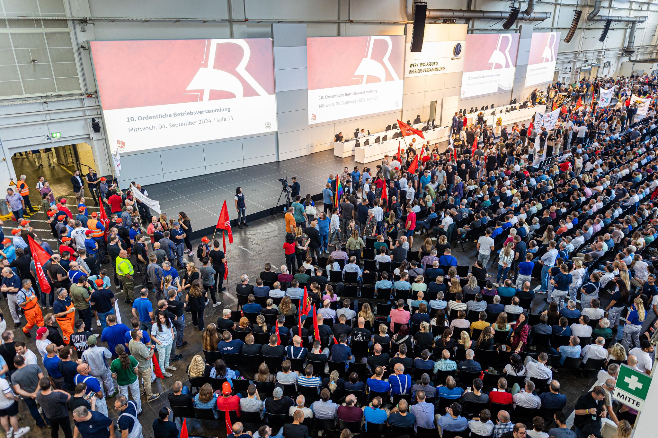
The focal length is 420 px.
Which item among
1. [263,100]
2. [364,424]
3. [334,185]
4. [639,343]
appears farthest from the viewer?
[263,100]

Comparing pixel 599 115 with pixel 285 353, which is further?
pixel 599 115

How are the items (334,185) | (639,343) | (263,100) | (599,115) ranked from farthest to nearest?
(599,115)
(263,100)
(334,185)
(639,343)

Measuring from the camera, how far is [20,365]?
5.77m

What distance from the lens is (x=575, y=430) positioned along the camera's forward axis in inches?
233

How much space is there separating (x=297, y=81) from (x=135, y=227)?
11.0 m

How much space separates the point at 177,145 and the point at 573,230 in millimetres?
14312

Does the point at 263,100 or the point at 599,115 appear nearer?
the point at 263,100

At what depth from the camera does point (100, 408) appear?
237 inches

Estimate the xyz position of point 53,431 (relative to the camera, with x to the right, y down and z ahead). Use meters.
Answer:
(-3.97, 3.06, 6.01)

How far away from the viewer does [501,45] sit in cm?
2898

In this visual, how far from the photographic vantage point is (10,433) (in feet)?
20.3

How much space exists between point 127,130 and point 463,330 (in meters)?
13.7

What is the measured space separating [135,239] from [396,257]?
20.2ft

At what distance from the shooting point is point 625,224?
436 inches

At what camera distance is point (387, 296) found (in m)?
8.73

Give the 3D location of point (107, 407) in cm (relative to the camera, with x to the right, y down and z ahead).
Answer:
(-363, 309, 686)

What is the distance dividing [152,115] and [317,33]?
9146mm

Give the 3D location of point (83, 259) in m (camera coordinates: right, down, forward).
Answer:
(-5.24, 0.87, 8.90)

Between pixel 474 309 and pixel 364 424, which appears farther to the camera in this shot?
pixel 474 309

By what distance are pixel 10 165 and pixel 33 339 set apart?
8.40 m

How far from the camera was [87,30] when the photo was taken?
558 inches

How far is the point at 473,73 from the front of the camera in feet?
90.9
